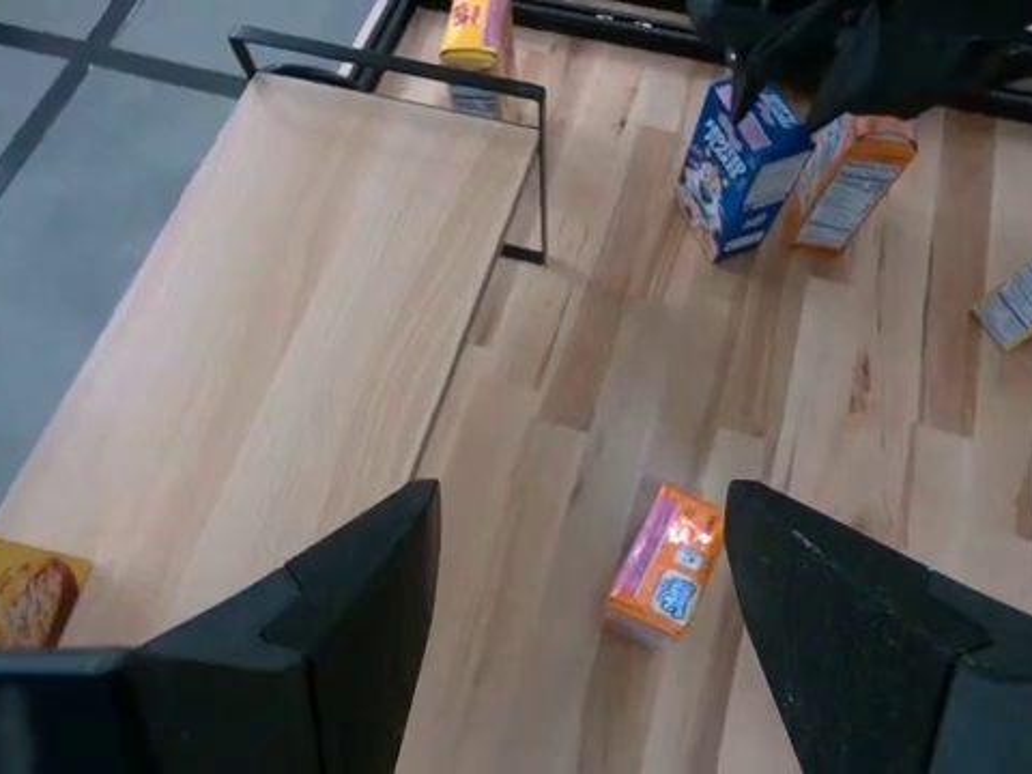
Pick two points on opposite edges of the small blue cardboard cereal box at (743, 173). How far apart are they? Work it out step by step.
Physical span: about 8.0 cm
Edges: (688, 153), (789, 190)
Apparent span = sqrt((789 - 688)^2 + (190 - 153)^2) = 108 px
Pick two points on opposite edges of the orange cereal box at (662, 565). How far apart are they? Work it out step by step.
Physical span: about 4.0 cm
Edges: (631, 551), (705, 586)
Apparent span = sqrt((705 - 631)^2 + (586 - 551)^2) = 82 px
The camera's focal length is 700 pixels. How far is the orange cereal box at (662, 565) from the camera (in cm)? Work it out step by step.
Depth = focal length * physical span / apparent span = 700 * 4.0 / 82 = 34.1 cm
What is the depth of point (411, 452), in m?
0.354
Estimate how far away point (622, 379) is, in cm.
52.4
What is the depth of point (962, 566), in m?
0.463
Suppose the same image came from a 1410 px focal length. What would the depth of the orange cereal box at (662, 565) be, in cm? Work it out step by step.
Depth = focal length * physical span / apparent span = 1410 * 4.0 / 82 = 68.8 cm
